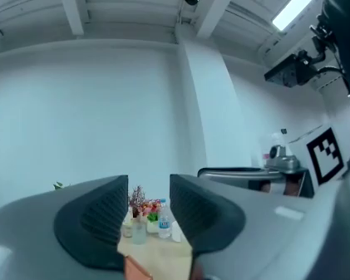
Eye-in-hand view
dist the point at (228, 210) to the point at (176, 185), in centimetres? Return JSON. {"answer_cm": 5.2}
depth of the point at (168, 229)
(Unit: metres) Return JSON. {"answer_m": 0.643}
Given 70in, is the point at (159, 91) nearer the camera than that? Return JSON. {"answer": true}
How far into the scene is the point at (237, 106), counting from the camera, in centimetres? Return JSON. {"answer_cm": 128.6}
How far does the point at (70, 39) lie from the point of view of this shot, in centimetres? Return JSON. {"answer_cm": 89.2}
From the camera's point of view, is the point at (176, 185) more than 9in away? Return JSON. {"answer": false}
